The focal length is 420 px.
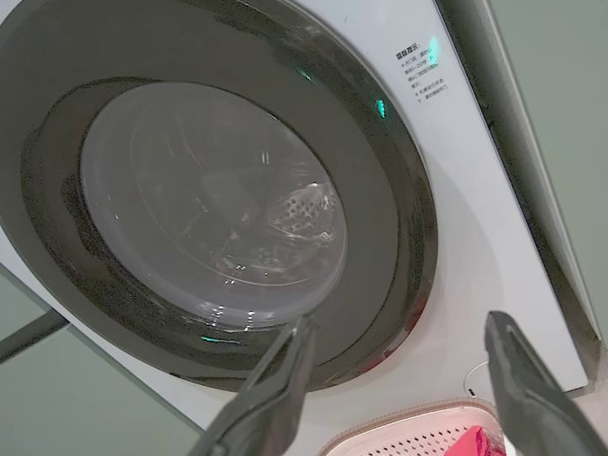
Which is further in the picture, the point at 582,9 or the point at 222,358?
the point at 222,358

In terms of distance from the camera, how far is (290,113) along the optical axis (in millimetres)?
395

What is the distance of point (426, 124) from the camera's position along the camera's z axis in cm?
39.1

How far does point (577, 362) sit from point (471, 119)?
383 mm

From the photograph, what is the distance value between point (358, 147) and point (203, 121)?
0.583ft

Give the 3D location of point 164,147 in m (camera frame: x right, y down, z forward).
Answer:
(-0.148, -0.086, 0.498)

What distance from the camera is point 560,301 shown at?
553 mm

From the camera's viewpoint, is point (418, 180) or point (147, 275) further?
point (147, 275)

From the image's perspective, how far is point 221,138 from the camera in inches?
18.77

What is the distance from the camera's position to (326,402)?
63.3 cm

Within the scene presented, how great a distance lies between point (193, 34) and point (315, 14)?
0.333 ft

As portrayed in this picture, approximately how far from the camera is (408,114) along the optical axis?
0.391 m

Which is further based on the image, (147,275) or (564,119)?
(147,275)

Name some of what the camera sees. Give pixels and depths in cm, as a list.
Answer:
- basket [398,437]: 55.3 cm
- door [203,183]: 51.6 cm

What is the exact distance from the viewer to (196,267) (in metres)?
0.587

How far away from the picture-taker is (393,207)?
1.305 ft

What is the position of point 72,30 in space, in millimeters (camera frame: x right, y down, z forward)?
(-193, -166, 404)

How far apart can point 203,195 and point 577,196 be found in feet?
1.388
